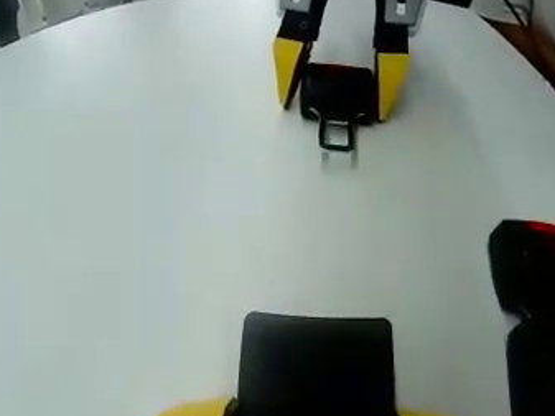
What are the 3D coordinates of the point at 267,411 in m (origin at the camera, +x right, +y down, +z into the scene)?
(-0.004, 0.059, 0.089)

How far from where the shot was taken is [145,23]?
40.9cm

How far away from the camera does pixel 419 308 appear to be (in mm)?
142

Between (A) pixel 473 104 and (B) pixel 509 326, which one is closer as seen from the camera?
(B) pixel 509 326

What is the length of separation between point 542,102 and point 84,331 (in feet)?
1.39

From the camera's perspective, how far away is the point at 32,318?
14.4 cm

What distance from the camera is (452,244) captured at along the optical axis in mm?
164

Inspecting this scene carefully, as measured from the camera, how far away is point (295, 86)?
0.23 m

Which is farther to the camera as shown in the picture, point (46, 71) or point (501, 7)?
point (501, 7)

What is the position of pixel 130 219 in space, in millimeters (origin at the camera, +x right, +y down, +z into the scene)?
(-82, 5, 182)

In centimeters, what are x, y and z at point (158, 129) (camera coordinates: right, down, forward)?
(-8.5, -5.7, 23.5)

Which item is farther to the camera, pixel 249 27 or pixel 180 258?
pixel 249 27

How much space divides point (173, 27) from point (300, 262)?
368 mm

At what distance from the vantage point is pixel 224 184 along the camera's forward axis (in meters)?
0.20

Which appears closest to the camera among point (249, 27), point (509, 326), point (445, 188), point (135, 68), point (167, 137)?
point (509, 326)

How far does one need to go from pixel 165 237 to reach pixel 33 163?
0.16 m

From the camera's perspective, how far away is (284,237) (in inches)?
6.70

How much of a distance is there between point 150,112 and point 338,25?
244mm

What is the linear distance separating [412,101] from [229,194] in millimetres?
166

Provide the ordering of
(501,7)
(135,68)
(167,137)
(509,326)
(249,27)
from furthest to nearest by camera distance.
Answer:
(501,7) → (249,27) → (135,68) → (167,137) → (509,326)

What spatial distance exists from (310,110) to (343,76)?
3.3cm

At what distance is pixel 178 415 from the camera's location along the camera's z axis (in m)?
0.09

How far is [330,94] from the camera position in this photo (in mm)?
214
